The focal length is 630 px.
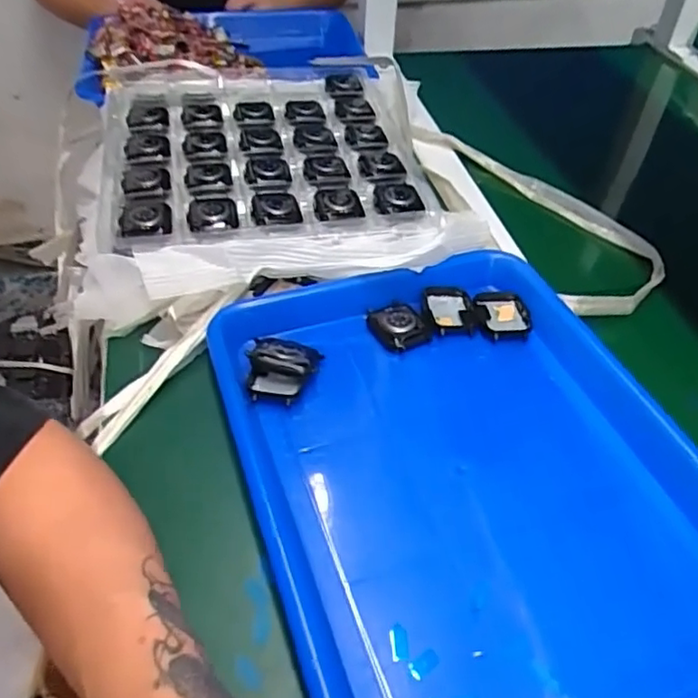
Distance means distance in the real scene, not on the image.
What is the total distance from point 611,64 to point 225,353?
0.81m

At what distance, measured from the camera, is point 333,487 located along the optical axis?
0.39 m

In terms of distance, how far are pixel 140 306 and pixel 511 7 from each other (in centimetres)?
142.6

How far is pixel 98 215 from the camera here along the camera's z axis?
1.673ft

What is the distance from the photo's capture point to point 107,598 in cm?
25.9

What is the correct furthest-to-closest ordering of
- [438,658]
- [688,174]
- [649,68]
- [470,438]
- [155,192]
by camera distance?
[688,174] → [649,68] → [155,192] → [470,438] → [438,658]

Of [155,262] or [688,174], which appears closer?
[155,262]

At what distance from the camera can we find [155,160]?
0.55 meters

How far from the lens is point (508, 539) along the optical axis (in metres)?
0.37

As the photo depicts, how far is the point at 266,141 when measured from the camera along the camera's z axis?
1.875 feet

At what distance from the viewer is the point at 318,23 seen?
2.766ft

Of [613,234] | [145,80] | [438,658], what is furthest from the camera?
[145,80]

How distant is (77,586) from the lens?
270 mm

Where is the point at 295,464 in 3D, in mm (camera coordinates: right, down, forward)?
(-34, 72, 397)

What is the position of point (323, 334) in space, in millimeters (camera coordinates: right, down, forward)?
(-19, -11, 478)

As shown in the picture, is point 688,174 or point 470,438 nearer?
point 470,438

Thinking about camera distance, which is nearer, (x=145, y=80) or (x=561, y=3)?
(x=145, y=80)

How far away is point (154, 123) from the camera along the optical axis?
0.59 m

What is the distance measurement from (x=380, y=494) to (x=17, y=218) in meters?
1.47

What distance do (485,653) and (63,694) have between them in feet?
2.12

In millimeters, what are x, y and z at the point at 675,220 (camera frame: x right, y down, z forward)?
(594, -234, 1151)

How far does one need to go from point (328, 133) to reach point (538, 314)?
27.1 centimetres

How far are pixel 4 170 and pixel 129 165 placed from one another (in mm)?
1137
